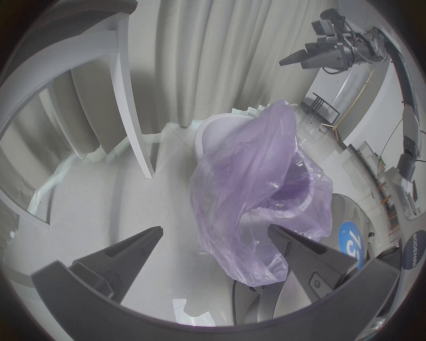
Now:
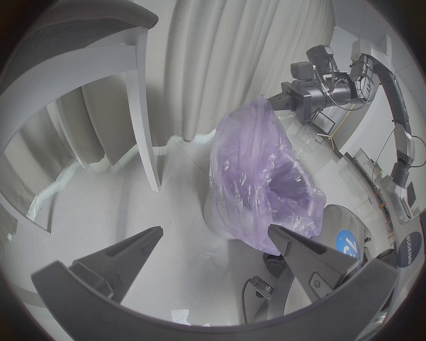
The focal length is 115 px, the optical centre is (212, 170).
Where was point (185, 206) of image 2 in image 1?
[179, 193]
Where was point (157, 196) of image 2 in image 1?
[150, 183]
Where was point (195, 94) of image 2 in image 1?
[189, 78]
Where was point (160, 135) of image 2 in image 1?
[154, 122]
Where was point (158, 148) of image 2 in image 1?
[153, 135]
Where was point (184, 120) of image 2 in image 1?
[179, 106]
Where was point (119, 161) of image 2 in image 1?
[114, 150]
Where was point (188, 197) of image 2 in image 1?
[182, 183]
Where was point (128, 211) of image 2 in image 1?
[122, 199]
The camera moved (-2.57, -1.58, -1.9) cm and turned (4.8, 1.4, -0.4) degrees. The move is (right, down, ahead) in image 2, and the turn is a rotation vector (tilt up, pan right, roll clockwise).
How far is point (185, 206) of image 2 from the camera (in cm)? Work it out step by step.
Same point in image 1: (179, 193)
Lens distortion: small
Corrected for the turn = (179, 193) rotated by (-4.8, -1.4, 0.4) degrees = (175, 203)
Shift in x = 175 - 185 = -10 px
Pixels from centre = 175 - 212 = -37 px
Depth = (focal length * move right - pixels from centre * move ahead) / shift = (115 * (-2.57) - (-37) * (-1.9)) / (-10) = (-295.55 - 70.3) / (-10) = -365.85 / (-10) = 36.6 cm
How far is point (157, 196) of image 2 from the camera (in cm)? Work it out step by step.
Same point in image 1: (150, 183)
Lens distortion: too large to triangulate
Estimated depth: about 36.1 cm
